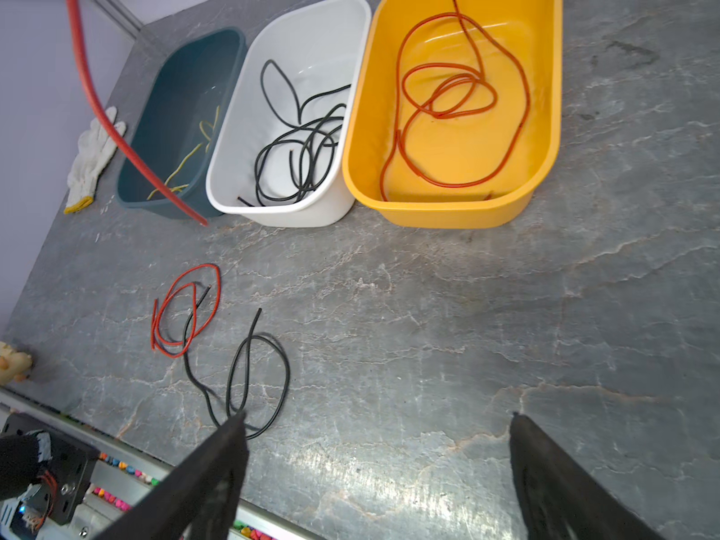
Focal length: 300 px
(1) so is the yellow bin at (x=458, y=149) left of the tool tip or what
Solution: No.
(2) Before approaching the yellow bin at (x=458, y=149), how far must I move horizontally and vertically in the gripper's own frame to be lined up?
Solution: 8.2 cm to the right, 4.5 cm up.
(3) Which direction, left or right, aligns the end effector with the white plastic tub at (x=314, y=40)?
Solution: Left.
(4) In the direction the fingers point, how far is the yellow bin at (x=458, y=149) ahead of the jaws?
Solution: Roughly 24.7 cm.
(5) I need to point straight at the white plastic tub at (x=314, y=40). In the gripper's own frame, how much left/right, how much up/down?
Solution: 7.4 cm to the left, 14.7 cm up.
